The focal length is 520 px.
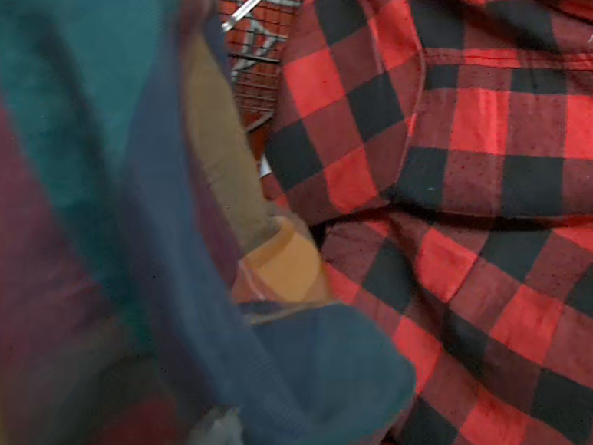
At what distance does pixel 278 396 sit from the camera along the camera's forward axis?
145mm

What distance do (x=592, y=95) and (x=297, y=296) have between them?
212 mm

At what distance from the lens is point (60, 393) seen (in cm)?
16.7

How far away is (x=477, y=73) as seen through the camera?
311mm

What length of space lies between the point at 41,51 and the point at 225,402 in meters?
0.077

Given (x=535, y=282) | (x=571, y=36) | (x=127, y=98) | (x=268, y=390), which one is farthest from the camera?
(x=535, y=282)

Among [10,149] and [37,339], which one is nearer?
[10,149]

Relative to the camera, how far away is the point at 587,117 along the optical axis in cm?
27.3

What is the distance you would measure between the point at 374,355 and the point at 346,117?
0.225 meters

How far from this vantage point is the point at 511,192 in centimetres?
30.8

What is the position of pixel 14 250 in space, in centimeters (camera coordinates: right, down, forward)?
(-5.8, 0.4, 14.6)

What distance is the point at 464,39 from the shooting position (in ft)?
1.033

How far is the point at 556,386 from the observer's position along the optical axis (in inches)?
11.97

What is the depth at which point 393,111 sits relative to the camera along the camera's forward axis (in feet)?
1.141

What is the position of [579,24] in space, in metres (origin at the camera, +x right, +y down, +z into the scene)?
(0.163, -0.109, 0.263)

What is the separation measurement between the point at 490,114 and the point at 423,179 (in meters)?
0.060

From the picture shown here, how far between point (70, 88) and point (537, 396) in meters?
0.302

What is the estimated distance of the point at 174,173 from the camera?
120 millimetres

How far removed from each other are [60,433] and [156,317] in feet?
0.222

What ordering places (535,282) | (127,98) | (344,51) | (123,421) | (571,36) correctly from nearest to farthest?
(127,98), (123,421), (571,36), (535,282), (344,51)

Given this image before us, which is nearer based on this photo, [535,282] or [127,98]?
[127,98]

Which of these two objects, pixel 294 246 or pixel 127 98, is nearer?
pixel 127 98

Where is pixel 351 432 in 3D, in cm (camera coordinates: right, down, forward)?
(1.8, 5.5, 16.1)
